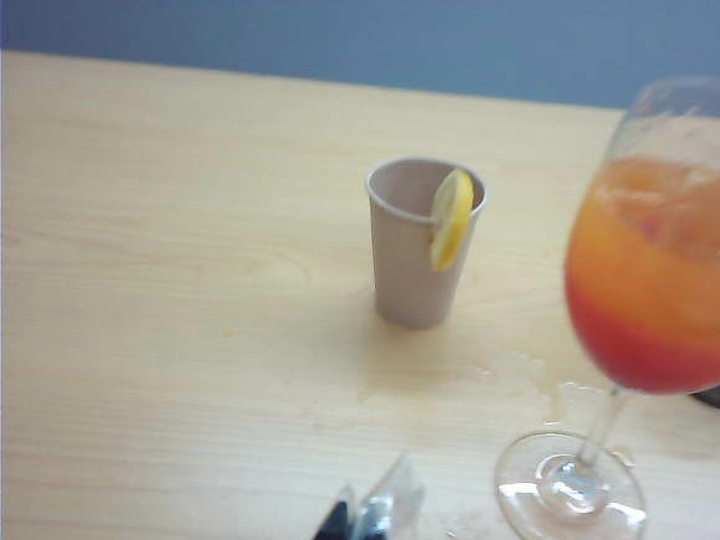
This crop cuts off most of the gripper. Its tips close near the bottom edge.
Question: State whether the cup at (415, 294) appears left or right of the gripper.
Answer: Right

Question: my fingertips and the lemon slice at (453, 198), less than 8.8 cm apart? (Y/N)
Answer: N

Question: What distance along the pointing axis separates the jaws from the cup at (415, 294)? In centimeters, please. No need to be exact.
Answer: 24 cm

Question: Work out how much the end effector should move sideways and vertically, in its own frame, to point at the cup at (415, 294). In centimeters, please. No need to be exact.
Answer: Right by 1 cm / down by 9 cm

